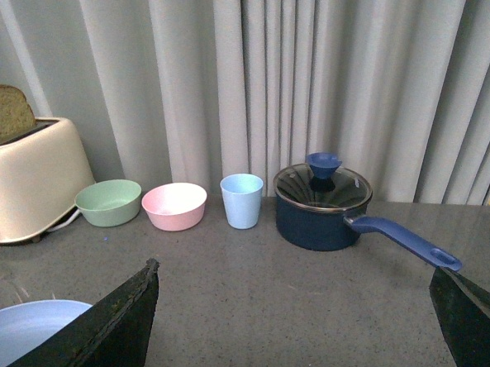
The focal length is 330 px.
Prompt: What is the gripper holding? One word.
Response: Nothing

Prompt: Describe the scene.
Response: A grey tabletop stands in front of pale curtains. On it are a cream toaster with bread sticking out, a green bowl, a pink bowl, a light blue cup and a dark blue pot with a lid and a long handle. Part of a pale plate shows at the lower left, and dark gripper fingers come in from both sides.

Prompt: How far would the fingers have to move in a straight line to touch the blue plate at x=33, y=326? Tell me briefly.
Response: Distance is 42.1 cm.

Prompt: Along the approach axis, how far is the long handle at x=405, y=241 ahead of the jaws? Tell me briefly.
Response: Approx. 27.2 cm.

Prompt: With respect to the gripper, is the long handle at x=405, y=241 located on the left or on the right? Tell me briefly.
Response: For the long handle at x=405, y=241, it's right.

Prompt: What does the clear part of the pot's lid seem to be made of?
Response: It seems to be made of glass.

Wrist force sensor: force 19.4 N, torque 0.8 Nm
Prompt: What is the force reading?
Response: The force reading is 19.4 N.

